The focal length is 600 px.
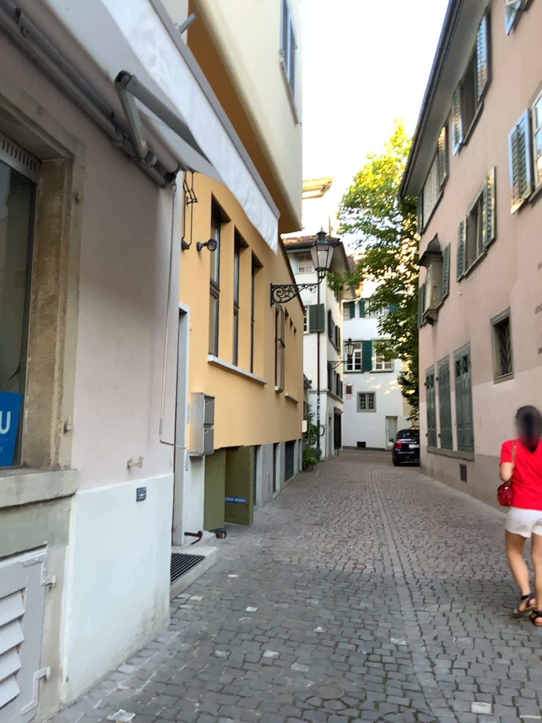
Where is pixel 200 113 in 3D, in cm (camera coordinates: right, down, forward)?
(-26, -91, 227)

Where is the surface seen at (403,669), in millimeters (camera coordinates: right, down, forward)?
(780, 1839, 3488)

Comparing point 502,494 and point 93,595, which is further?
point 502,494

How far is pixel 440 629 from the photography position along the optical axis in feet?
13.6

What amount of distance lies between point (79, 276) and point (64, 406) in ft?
2.11

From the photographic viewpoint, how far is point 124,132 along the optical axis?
3305 mm

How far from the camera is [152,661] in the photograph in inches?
131

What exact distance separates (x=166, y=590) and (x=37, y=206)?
105 inches

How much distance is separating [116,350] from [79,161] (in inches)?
39.8

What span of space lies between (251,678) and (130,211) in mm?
2737

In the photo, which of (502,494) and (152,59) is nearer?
(152,59)

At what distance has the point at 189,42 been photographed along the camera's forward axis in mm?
2125

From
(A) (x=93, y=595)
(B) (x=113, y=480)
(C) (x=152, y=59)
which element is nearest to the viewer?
(C) (x=152, y=59)

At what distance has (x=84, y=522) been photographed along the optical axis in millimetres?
2961

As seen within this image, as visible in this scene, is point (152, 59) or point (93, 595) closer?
point (152, 59)

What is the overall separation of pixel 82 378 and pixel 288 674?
1.98 m

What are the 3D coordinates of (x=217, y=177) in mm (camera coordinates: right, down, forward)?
(-223, -745, 2537)

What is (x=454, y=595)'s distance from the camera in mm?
4918

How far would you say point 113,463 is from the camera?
3.31 m

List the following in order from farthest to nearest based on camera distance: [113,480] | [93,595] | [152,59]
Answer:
[113,480], [93,595], [152,59]

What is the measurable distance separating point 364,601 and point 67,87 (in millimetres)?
4105

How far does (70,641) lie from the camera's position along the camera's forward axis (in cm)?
282

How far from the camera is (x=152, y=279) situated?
3.88 metres
